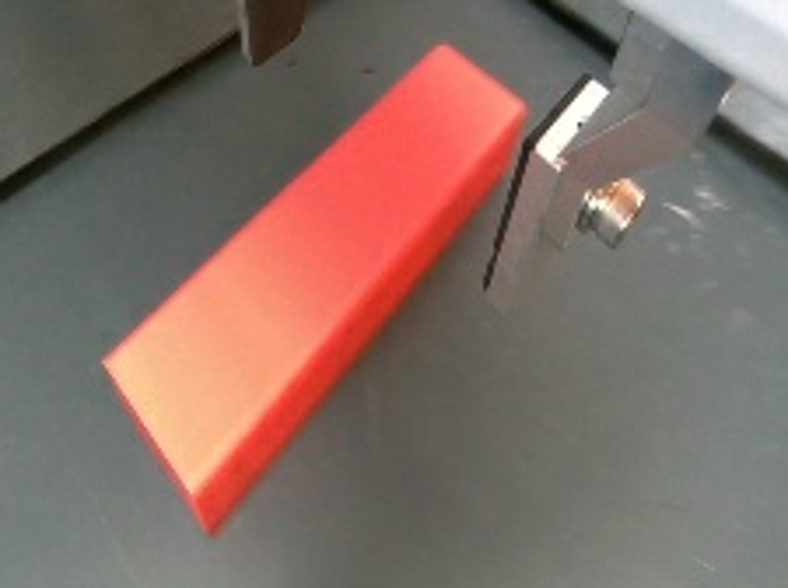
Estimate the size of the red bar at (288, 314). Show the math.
True span ≈ 14.9 cm
Opposite edges: (155, 448), (509, 94)
Span in pixels = √((509 - 155)² + (448 - 94)²) = 501 px
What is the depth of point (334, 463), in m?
0.16
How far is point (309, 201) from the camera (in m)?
0.17
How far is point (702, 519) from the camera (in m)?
0.16
